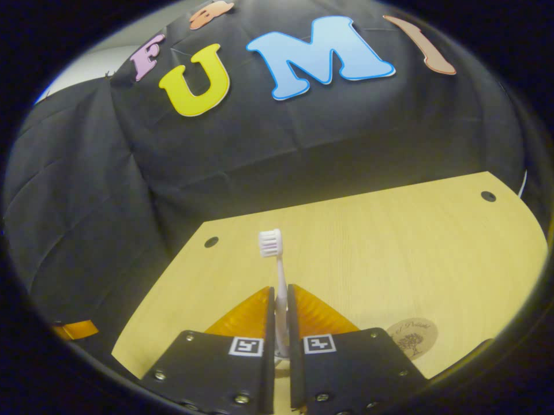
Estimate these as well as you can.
Let me know the depth of the toothbrush @ (272, 253). Measure in inches. Tell me briefly. The camera is 5.9 inches from the toothbrush @ (272, 253).
Not the pixel distance, the real one: how far is the spot at pixel (310, 90) from the toothbrush @ (272, 253)? Measure in inches. Tell me briefly. Just about 19.8 inches.
Find the distance between the spot at pixel (378, 133) and the camera. Measure in inches. Tell me briefly. It's 16.5 inches away.
distance from camera to the spot at pixel (194, 175)? Measure in inches. Tell me briefly. About 28.6 inches from the camera.
Could you estimate how far the spot at pixel (173, 252) is from the camera? Measure in inches. Tell me briefly. The camera is 41.4 inches from the spot at pixel (173, 252).
Check which of the spot at pixel (310, 90) and the spot at pixel (257, 128) is farther from the camera. Tell me briefly. The farther one is the spot at pixel (257, 128).
